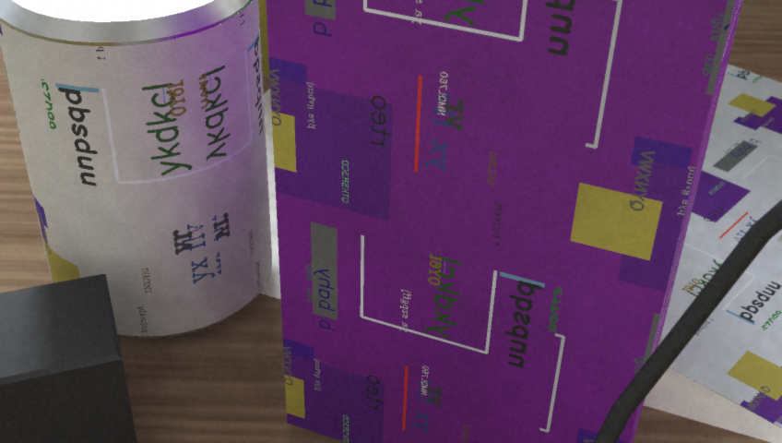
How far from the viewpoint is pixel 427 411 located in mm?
270

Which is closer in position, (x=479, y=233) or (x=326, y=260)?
(x=479, y=233)

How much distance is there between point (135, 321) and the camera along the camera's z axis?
314mm

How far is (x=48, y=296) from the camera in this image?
283 millimetres

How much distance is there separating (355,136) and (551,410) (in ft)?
0.280

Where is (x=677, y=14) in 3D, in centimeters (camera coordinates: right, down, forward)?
(5.3, -3.8, 18.6)

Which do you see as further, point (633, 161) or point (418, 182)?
point (418, 182)

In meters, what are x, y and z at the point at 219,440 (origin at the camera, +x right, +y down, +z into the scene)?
(-0.050, 0.063, 0.291)

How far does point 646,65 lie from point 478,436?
0.117 metres

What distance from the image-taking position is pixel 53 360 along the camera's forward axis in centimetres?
26.2

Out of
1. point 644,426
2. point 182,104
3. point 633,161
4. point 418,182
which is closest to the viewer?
point 633,161

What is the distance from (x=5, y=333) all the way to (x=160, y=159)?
62 mm

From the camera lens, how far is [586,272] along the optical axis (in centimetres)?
22.5

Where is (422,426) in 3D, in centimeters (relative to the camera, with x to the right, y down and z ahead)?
(0.9, 5.6, 27.4)

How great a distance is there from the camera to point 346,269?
253 mm

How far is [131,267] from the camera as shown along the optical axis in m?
0.302

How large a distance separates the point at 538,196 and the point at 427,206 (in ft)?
0.089

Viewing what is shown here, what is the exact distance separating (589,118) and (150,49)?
4.74 inches

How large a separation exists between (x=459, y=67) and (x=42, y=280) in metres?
0.199

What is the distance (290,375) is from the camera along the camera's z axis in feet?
0.929

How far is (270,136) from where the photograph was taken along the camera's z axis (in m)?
0.428

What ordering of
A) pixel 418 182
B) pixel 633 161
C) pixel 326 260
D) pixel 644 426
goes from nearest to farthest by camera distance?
1. pixel 633 161
2. pixel 418 182
3. pixel 326 260
4. pixel 644 426
